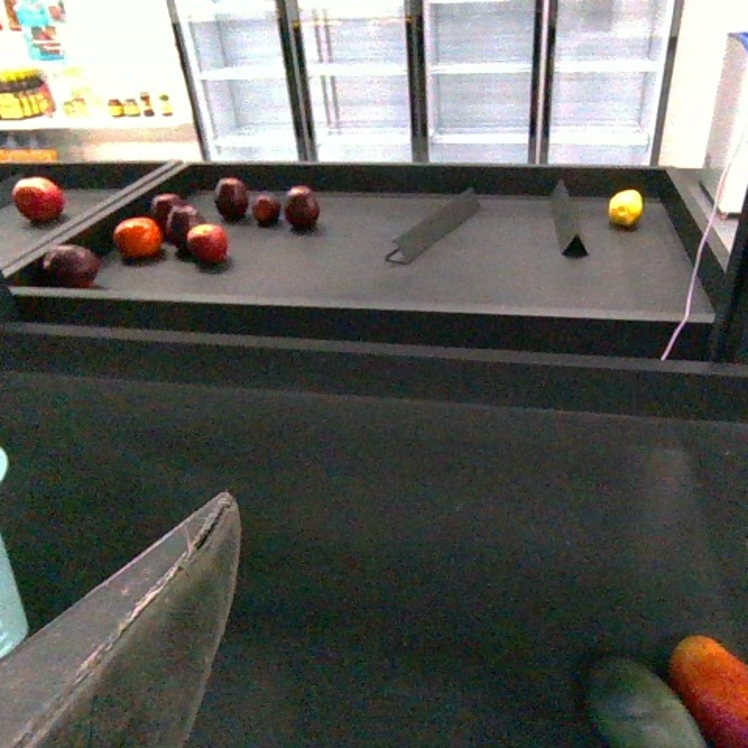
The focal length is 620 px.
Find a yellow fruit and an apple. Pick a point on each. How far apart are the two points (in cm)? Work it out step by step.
Yellow fruit: pixel (627, 208), depth: about 128.2 cm
Apple: pixel (208, 243), depth: about 117.7 cm
Offset in the image plane: about 83.5 cm
Depth offset = 128.2 - 117.7 = 10.5 cm
Distance = sqrt(offset in the image plane^2 + depth offset^2) = sqrt(83.5^2 + 10.5^2) = 84.2 cm
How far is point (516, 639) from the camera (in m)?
0.522
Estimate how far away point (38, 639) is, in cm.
6.5
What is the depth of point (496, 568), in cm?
58.9
